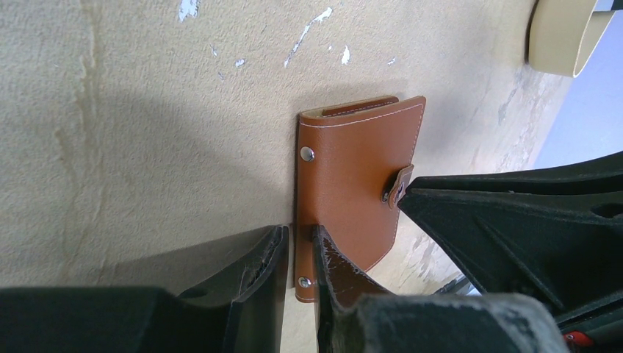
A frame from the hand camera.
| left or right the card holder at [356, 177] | right |
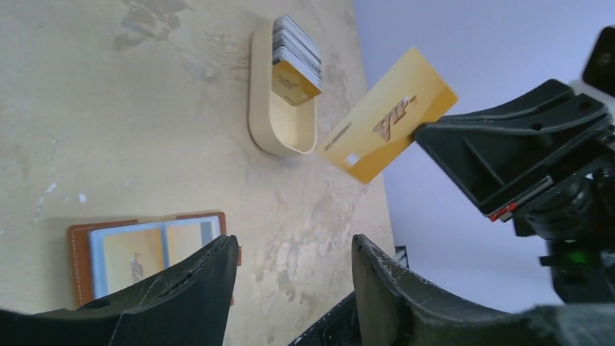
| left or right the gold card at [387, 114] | right |
